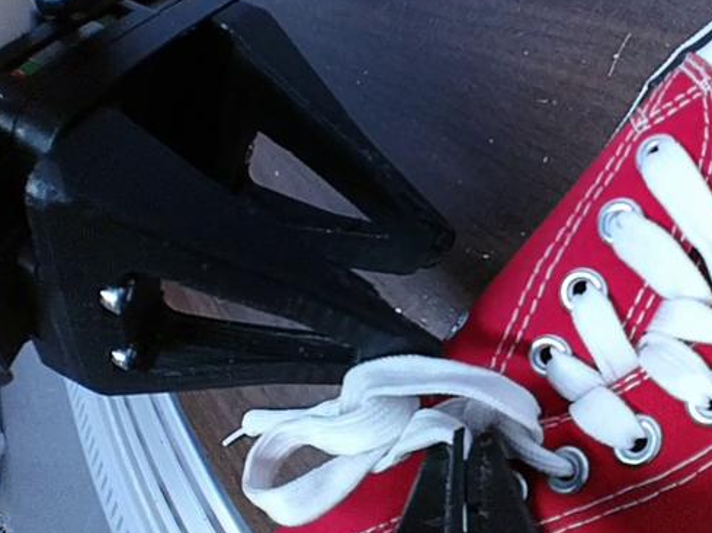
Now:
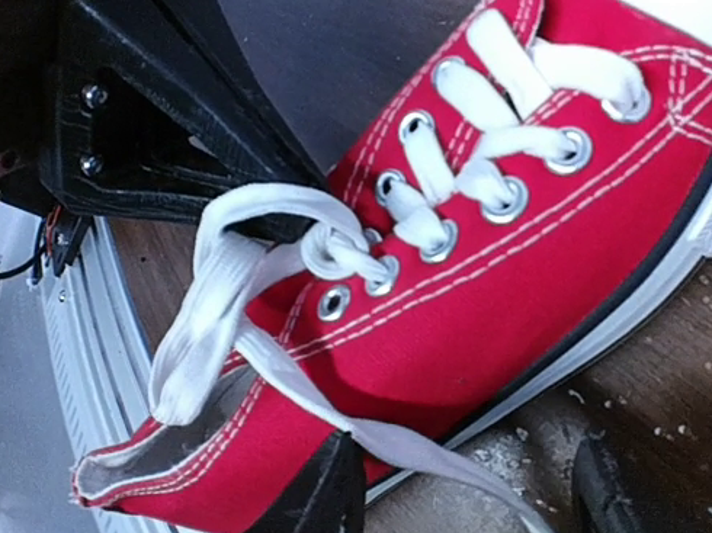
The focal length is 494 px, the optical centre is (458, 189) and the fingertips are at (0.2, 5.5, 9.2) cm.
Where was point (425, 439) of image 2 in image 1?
out of view
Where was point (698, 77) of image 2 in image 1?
out of view
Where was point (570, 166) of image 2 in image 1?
out of view
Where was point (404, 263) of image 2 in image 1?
[595, 461]
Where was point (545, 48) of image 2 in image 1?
out of view
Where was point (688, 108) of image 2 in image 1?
out of view
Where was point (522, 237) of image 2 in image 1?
out of view
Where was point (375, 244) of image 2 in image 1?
[547, 427]
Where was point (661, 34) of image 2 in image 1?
out of view
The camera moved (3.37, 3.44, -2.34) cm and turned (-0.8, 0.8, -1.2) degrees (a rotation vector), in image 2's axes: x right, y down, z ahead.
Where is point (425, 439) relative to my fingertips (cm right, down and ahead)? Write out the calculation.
Same point in image 1: out of view, so can't triangulate
Depth: about 9.6 cm
Right of the camera: about -0.7 cm
Down from the camera: about 5.4 cm
From the fingertips = (right, down, depth) - fingertips = (-0.7, 5.4, 9.6) - (0.2, 5.5, 9.2) = (-0.9, -0.1, 0.4) cm
Between the fingers? yes
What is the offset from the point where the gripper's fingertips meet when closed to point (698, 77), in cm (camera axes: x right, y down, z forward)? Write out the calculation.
Same point in image 1: out of view, so can't triangulate
Depth: about 9.1 cm
Right of the camera: about 4.9 cm
Down from the camera: about -2.3 cm
From the fingertips = (right, down, depth) - fingertips = (4.9, -2.3, 9.1) - (0.2, 5.5, 9.2) = (4.7, -7.8, -0.1) cm
Between the fingers? no
